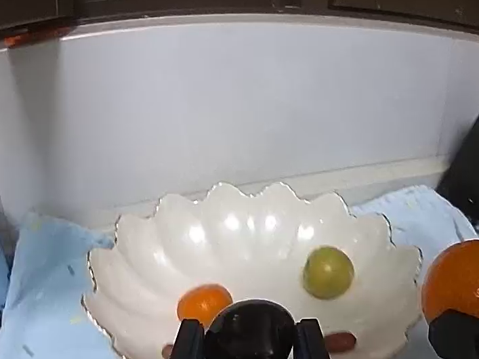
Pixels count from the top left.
In this photo, which way should my eyes move to go from the green round fruit near (326,273) to the orange near (473,276), right or left?
Answer: right
Viewed in portrait after an anticlockwise quarter-turn, does the orange near (473,276) lie toward the top or bottom?
Answer: top
After exchanging the two side halves of this picture, would the right half contain the green round fruit near (326,273)?
Answer: no
